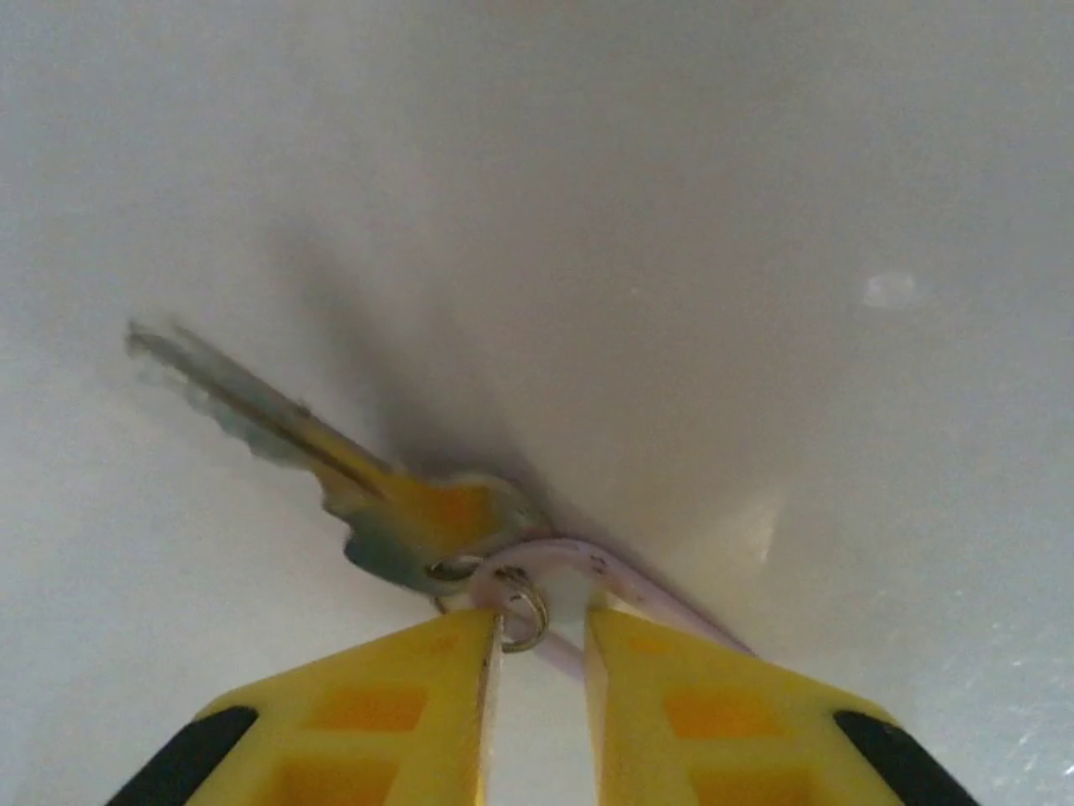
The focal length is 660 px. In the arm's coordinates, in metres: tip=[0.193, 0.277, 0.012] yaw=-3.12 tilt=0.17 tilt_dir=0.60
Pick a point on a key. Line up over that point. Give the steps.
Key: pixel (408, 521)
Where the gripper would land: (543, 638)
Gap right in the image: about -0.018 m
Gap up in the image: about 0.021 m
Image right, in the arm's axes = (cos(yaw), sin(yaw)) = (cos(-3.12), sin(-3.12)) = (-1.000, -0.022)
Image up, in the arm's axes = (-sin(yaw), cos(yaw)) = (0.022, -1.000)
Move = gap right * image right + gap up * image up = -0.018 * (-1.000, -0.022) + 0.021 * (0.022, -1.000) = (0.018, -0.021) m
New position = tip + move = (0.193, 0.277) + (0.018, -0.021) = (0.211, 0.256) m
Length of the move = sqrt(0.018^2 + (-0.021)^2) = 0.028 m
Lined up already (within 0.02 m)? 0.028 >= 0.02, so no
